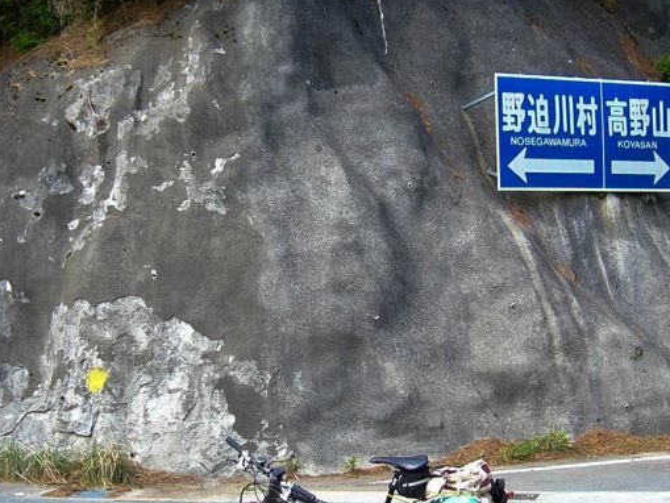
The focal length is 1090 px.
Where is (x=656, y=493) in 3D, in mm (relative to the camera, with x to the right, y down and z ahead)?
(3194, 2402, 10787)

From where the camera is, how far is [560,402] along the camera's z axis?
1450 centimetres

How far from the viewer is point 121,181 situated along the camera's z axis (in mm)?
15575

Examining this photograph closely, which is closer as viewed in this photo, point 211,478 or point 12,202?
point 211,478

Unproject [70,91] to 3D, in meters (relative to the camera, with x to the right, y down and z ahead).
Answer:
(-4.02, -2.43, 16.65)

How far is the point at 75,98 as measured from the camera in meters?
16.5

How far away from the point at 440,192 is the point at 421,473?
35.4 ft

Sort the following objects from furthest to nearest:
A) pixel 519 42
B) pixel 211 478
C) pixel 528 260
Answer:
pixel 519 42 > pixel 528 260 > pixel 211 478

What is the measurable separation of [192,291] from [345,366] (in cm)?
228

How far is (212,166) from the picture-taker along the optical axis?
15325 millimetres

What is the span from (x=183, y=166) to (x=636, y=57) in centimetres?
1012

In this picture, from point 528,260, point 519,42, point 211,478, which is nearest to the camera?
point 211,478

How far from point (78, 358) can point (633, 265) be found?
27.9 ft

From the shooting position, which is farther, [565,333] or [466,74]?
[466,74]

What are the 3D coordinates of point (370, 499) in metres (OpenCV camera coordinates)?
(0.36, 2.53, 11.07)

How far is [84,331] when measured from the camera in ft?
47.4

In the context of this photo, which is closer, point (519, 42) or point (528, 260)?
point (528, 260)

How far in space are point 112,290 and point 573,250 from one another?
698cm

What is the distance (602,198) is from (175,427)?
8.01 metres

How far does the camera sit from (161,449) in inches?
522

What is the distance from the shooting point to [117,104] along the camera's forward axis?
16202 millimetres

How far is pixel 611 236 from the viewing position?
56.2 feet

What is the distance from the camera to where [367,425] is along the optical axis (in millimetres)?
13469
